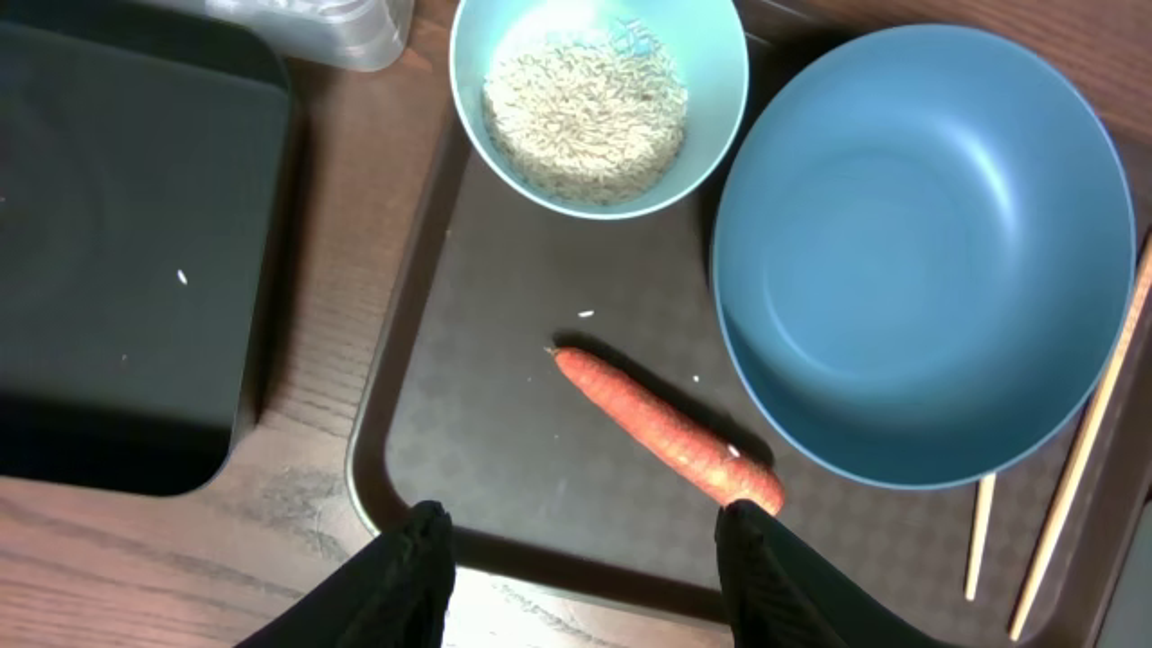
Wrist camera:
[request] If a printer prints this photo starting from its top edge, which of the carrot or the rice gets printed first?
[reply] The rice.
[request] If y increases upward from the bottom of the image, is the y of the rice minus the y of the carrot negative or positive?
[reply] Positive.
